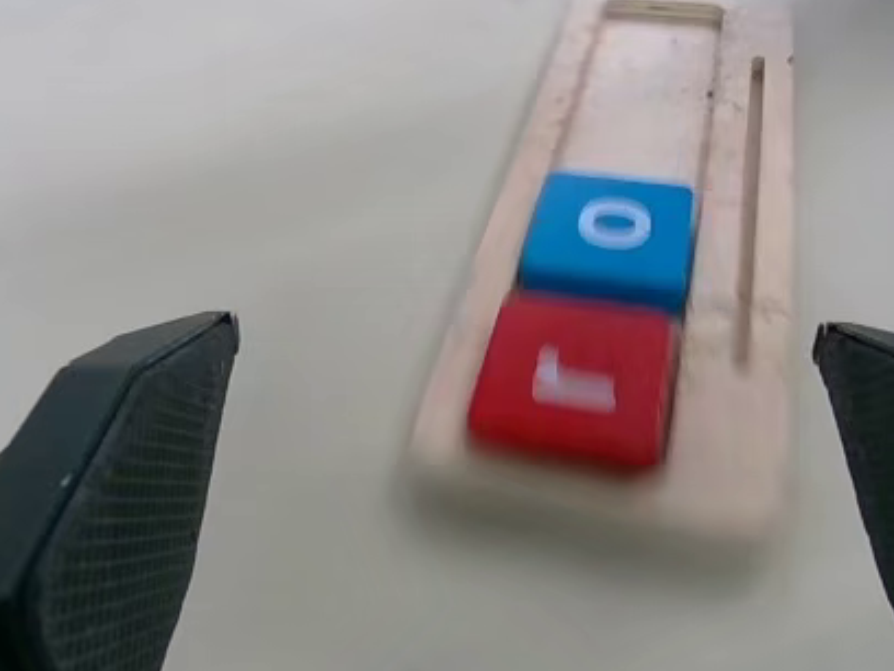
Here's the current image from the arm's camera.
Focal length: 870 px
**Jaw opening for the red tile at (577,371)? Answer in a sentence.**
My estimate is 28 mm.

